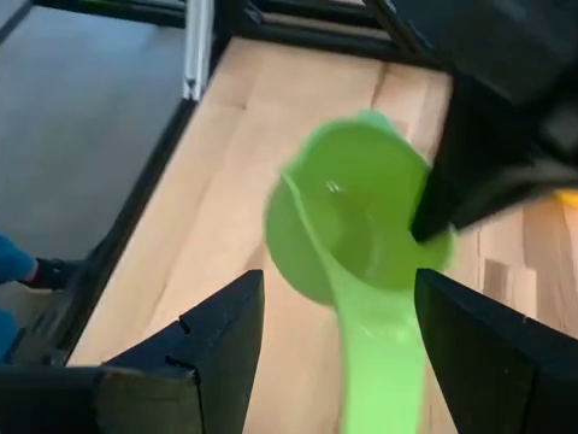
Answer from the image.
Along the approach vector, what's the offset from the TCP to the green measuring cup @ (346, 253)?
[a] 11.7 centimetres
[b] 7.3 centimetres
b
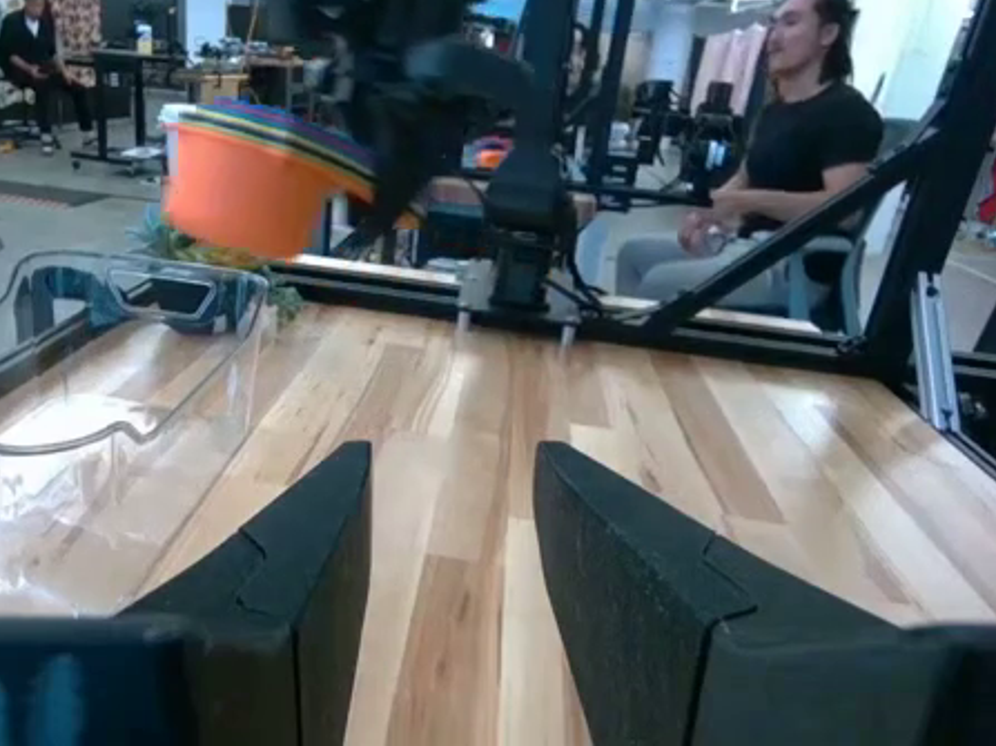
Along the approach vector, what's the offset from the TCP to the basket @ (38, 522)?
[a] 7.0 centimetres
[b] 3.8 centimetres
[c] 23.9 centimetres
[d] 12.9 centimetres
c
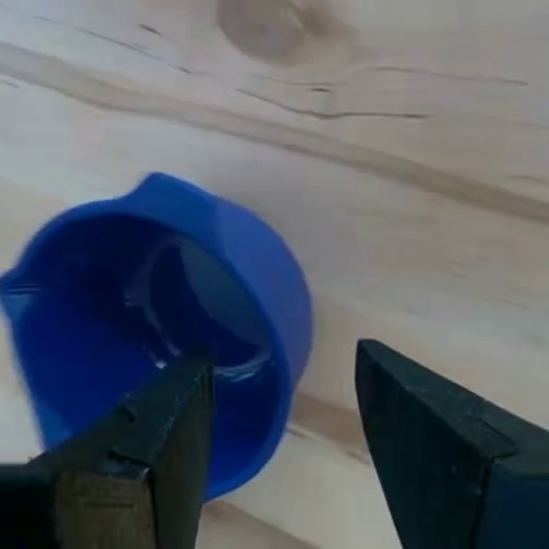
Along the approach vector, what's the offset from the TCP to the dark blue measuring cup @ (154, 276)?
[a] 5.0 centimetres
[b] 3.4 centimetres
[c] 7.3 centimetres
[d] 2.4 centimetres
a
